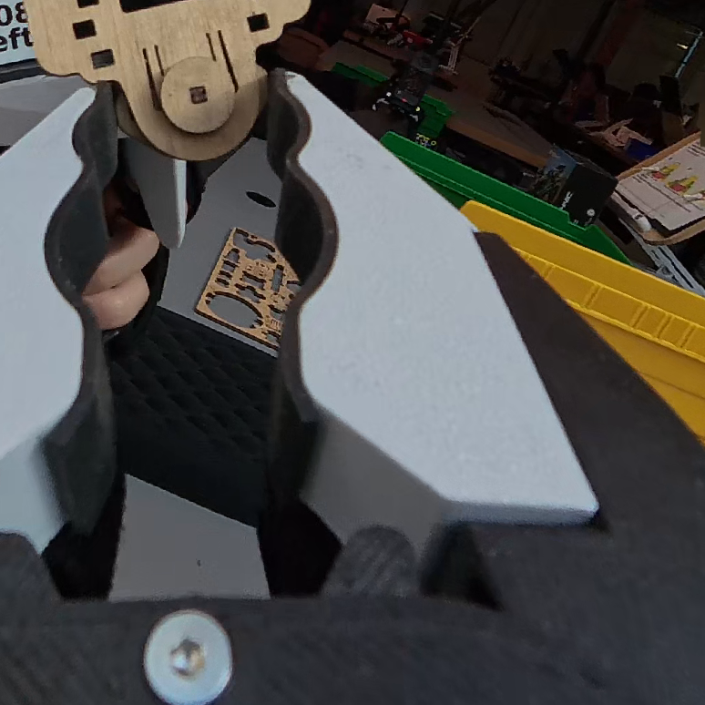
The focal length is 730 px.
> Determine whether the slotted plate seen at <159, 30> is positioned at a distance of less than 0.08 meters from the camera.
No
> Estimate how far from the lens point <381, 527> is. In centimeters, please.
Approx. 7.6 centimeters
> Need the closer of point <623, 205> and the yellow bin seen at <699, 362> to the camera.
The yellow bin seen at <699, 362>
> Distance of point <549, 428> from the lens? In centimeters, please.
Approx. 8.0 centimeters
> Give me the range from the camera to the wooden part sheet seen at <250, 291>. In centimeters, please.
Approx. 56.4 centimeters
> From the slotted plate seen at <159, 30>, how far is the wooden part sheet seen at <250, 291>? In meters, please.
Approx. 0.443 meters
